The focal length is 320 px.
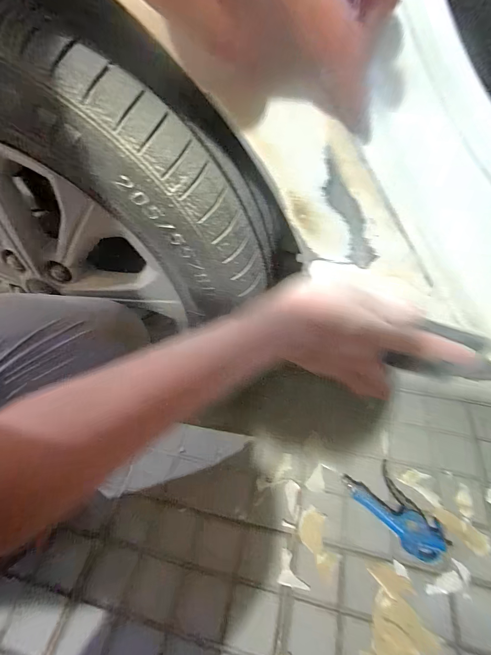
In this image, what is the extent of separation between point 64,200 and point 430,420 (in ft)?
2.195

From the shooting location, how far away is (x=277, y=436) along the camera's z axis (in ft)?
1.991

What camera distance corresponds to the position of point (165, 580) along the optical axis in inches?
18.67

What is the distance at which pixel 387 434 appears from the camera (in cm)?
59.6

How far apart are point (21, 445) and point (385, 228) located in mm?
294

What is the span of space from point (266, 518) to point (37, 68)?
600mm

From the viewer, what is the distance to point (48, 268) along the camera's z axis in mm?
417

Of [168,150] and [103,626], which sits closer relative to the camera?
[168,150]

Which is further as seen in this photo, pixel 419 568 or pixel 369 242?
pixel 419 568

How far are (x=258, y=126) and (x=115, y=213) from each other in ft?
0.572

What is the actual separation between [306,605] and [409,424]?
13.34 inches

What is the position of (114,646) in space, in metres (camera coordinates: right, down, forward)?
(-0.176, 0.428, 0.433)

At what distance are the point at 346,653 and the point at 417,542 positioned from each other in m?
0.173

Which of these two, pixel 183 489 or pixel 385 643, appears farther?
pixel 183 489

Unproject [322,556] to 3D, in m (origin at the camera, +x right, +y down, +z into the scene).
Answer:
(0.116, 0.343, 0.484)

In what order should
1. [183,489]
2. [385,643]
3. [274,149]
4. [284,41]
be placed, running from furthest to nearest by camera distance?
[183,489], [385,643], [274,149], [284,41]

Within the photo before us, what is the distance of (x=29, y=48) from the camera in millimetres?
231

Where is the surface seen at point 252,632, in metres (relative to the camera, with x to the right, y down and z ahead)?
(0.009, 0.407, 0.433)

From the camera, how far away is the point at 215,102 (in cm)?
18.4

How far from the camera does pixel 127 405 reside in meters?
0.241

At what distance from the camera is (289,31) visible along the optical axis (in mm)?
139

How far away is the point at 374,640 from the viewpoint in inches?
16.49

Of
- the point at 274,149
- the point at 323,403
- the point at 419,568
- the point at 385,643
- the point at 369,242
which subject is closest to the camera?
the point at 274,149
